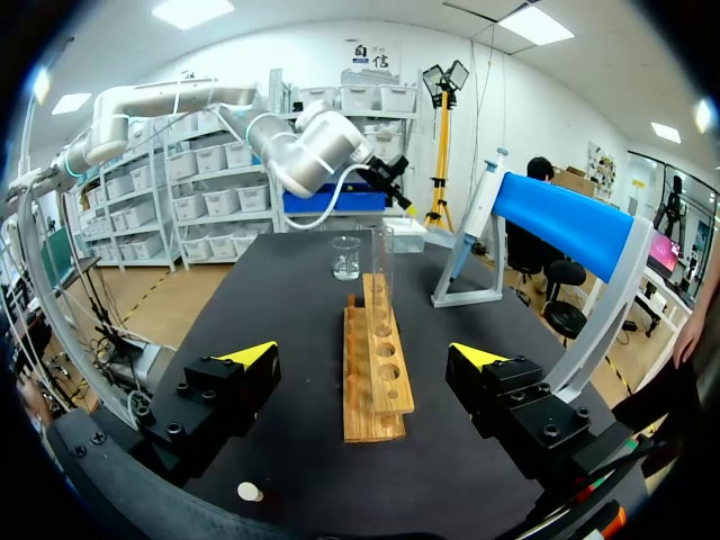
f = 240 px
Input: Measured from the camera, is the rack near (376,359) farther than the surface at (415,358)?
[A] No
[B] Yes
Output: A
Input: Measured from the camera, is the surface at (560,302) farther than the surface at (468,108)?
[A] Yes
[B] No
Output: B
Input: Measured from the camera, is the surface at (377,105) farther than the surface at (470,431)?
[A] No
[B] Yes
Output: B
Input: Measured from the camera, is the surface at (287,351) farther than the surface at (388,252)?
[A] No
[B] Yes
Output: B
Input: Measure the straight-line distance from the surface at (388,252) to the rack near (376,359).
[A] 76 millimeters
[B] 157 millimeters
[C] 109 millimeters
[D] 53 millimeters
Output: C
